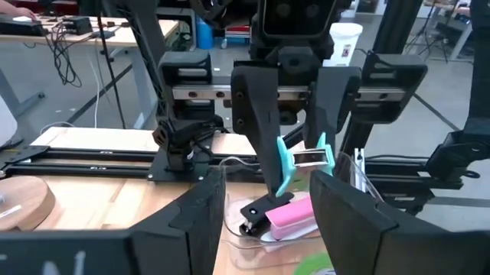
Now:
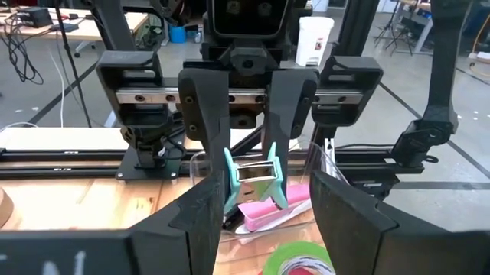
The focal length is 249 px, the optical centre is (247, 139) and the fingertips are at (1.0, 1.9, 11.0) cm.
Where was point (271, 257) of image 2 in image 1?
[298, 268]
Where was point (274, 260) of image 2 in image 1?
[301, 270]
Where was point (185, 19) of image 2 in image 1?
[227, 21]
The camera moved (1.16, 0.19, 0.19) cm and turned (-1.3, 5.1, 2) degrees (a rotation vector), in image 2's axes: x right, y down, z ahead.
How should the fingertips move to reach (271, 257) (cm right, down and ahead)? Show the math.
In image 1: (298, 268)
Lens distortion: small
With the camera's turn undone = (298, 268) rotated by (1.3, -5.1, -2) degrees = (279, 258)
Shift in x = 279 - 271 = 8 px, too small to triangulate
Estimated depth ~ 33.5 cm
Right of the camera = (x - centre x) * depth / focal length = (271 - 247) * 33.5 / 249 = 3.2 cm
Down from the camera = (y - centre y) * depth / focal length = (257 - 139) * 33.5 / 249 = 15.9 cm
From the fingertips = (right, down, depth) - fingertips = (3.2, 15.9, 33.5) - (1.0, 1.9, 11.0) = (2.2, 14.0, 22.5) cm
Between the fingers? no
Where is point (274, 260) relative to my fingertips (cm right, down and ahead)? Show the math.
In image 1: (301, 270)
Lens distortion: small
With the camera's turn undone = (301, 270) rotated by (1.3, -5.1, -2) degrees = (282, 259)
Shift in x = 282 - 274 = 8 px, too small to triangulate
Estimated depth ~ 33.3 cm
Right of the camera = (x - centre x) * depth / focal length = (274 - 247) * 33.3 / 249 = 3.6 cm
Down from the camera = (y - centre y) * depth / focal length = (260 - 139) * 33.3 / 249 = 16.2 cm
From the fingertips = (right, down, depth) - fingertips = (3.6, 16.2, 33.3) - (1.0, 1.9, 11.0) = (2.6, 14.3, 22.3) cm
Between the fingers? no
